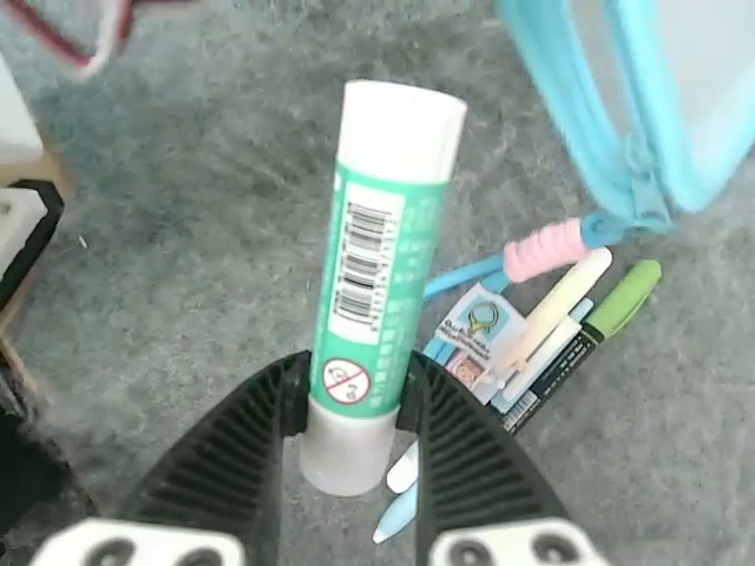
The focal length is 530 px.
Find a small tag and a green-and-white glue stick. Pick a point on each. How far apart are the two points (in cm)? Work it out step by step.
Small tag: at (472, 324), depth ≈ 23.1 cm
Green-and-white glue stick: at (380, 260), depth ≈ 10.1 cm
Gap across the image ≈ 4.4 cm
Depth gap = 23.1 - 10.1 = 13.0 cm
Distance = √(gap across the image² + depth gap²) = √(4.4² + 13.0²) = 13.7 cm
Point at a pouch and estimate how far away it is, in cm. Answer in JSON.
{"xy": [661, 94], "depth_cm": 13.1}
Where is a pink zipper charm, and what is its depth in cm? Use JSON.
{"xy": [549, 245], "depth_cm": 21.3}
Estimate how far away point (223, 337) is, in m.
0.225
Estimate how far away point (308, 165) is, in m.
0.222
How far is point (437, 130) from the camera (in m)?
0.091
